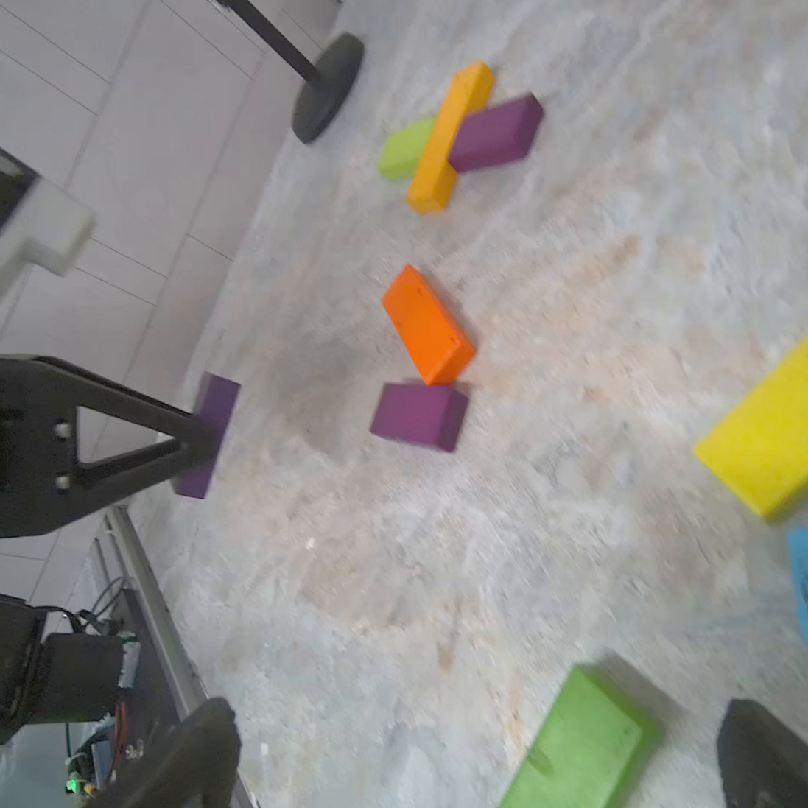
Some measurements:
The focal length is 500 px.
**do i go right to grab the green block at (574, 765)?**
yes

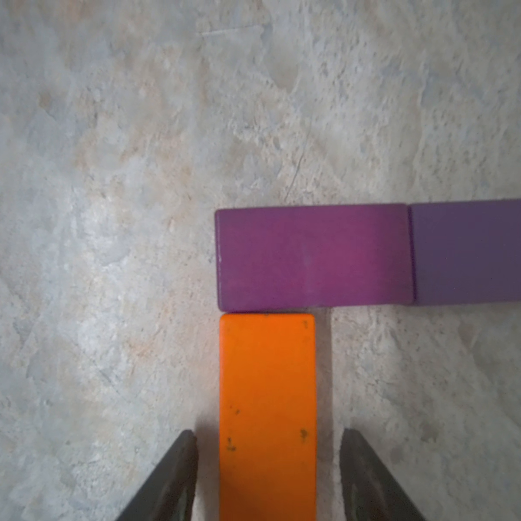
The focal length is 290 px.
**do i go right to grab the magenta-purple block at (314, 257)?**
yes

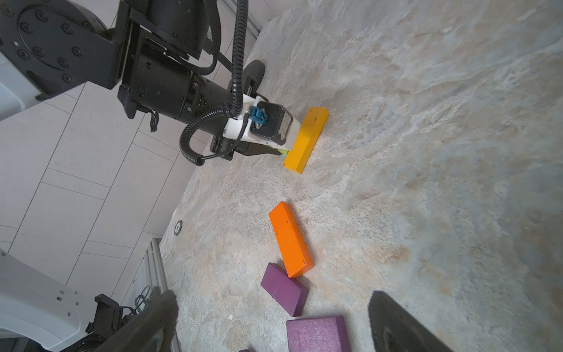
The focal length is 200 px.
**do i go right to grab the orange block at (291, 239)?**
yes

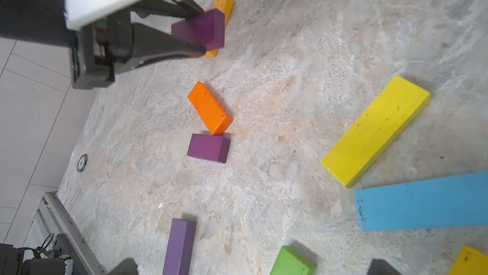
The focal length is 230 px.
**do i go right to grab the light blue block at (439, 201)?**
yes

